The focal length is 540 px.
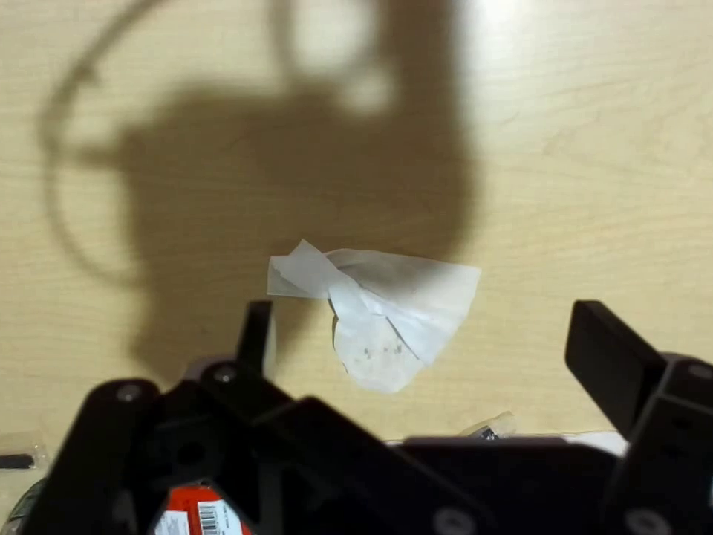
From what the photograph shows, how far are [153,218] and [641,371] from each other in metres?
0.371

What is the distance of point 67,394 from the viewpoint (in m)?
0.474

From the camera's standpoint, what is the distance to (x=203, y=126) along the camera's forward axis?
0.396 m

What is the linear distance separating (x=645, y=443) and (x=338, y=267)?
354 mm

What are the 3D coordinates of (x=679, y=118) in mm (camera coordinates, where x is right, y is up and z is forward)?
(231, 107, 406)

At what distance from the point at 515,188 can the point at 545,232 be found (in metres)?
0.044

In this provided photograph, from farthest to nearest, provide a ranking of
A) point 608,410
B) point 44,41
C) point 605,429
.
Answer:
point 605,429 > point 44,41 > point 608,410

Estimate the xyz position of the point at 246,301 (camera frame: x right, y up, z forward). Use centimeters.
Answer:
(-9.2, -2.8, 44.6)

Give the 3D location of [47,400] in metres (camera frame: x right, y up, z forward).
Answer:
(-0.279, -0.121, 0.476)

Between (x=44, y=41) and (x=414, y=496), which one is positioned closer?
(x=414, y=496)

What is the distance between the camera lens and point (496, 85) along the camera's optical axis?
1.292ft

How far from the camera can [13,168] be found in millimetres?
401

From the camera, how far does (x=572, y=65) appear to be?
0.391 meters

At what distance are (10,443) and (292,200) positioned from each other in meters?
0.357

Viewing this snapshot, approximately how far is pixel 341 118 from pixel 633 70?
20.5 centimetres

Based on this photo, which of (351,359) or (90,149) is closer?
(90,149)

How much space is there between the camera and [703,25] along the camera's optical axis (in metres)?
0.385

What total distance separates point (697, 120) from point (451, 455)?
0.409 meters

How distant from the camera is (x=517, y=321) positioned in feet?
1.514

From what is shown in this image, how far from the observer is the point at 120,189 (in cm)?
41.0

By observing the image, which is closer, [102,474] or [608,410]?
[102,474]

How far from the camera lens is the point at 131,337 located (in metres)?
0.456

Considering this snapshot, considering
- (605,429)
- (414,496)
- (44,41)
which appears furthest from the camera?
(605,429)
